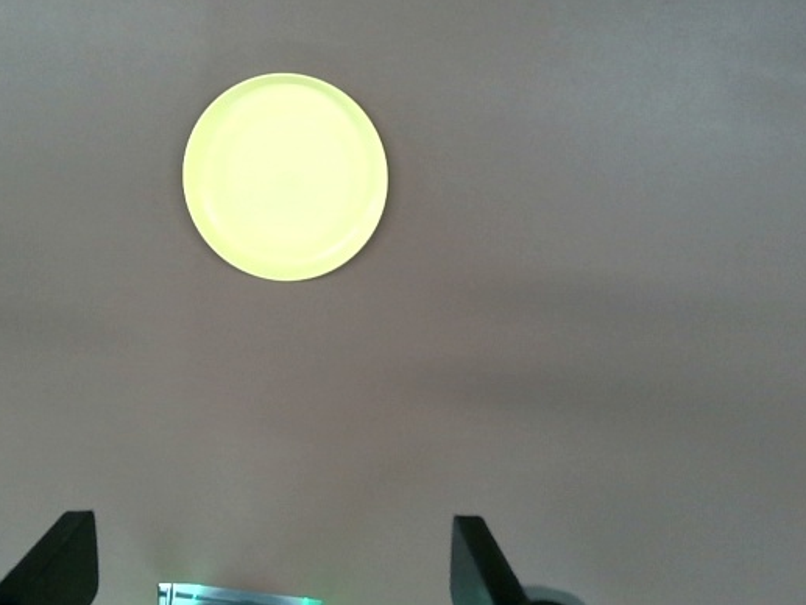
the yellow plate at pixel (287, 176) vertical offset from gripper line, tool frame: up by 137mm
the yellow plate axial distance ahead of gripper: 416mm
